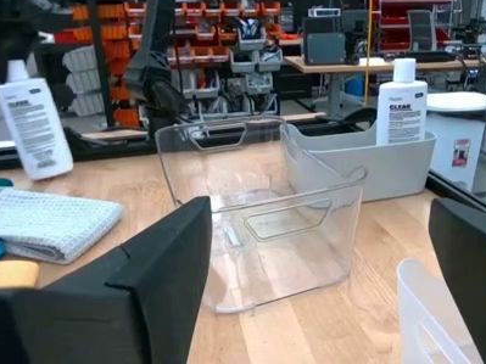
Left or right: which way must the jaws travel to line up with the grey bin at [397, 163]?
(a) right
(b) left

(a)

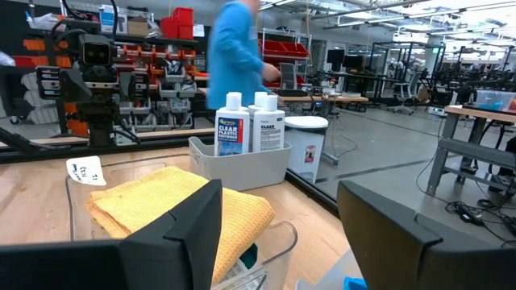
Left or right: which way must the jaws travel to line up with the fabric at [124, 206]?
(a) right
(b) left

(b)

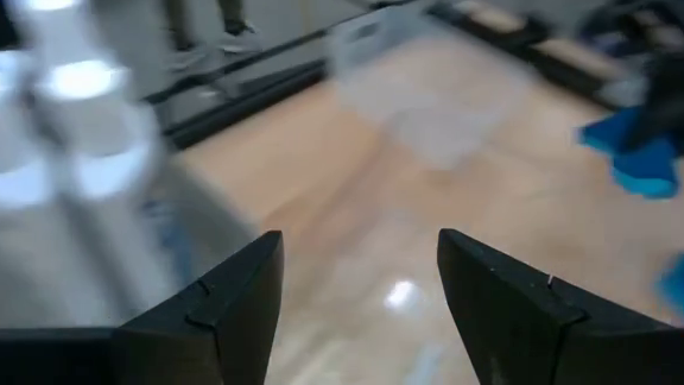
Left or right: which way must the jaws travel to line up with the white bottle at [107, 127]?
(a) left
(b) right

(a)

